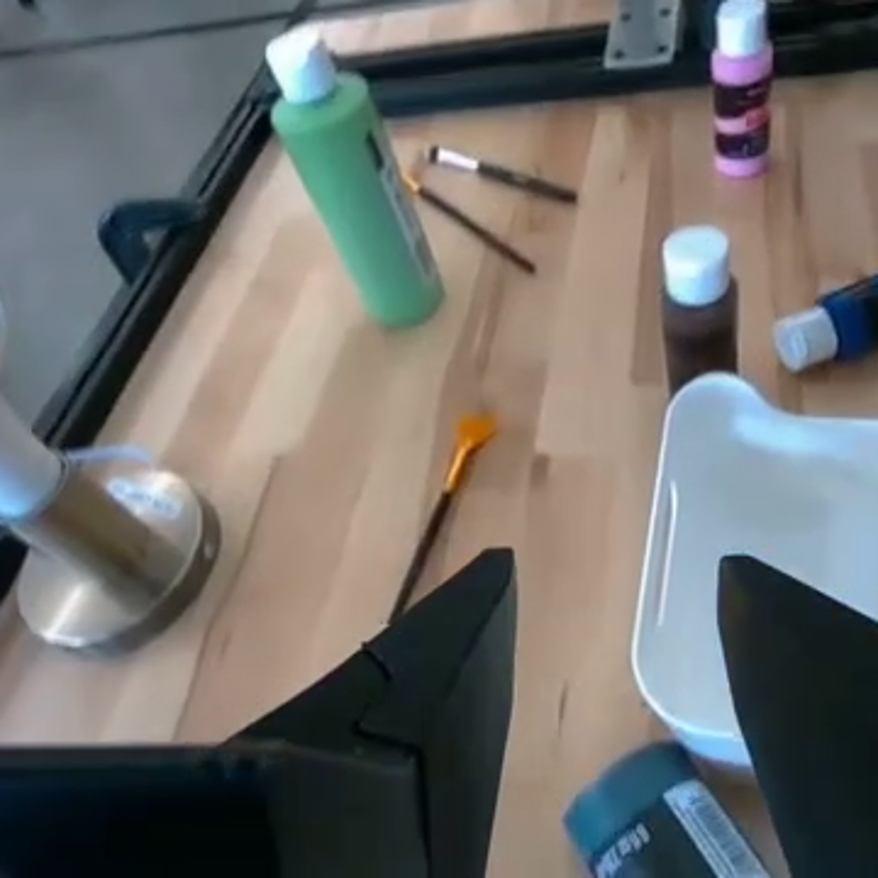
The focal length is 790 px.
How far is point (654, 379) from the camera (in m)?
0.41
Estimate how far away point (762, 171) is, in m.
0.49
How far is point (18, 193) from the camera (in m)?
2.33
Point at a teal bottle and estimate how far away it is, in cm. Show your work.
Position in the image: (325, 110)
Opposite edges: (310, 199), (393, 158)
Size in the image = sqrt((393 - 310)^2 + (199 - 158)^2) = 93 px
Actual size ≈ 4.8 cm
Distance from the camera = focal length * actual size / size in the image = 790 * 4.8 / 93 = 40.8 cm
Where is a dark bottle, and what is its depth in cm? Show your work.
Position in the image: (698, 284)
Opposite edges: (662, 310), (735, 310)
Size in the image = 735 - 662 = 73 px
Actual size ≈ 3.1 cm
Distance from the camera = focal length * actual size / size in the image = 790 * 3.1 / 73 = 33.5 cm
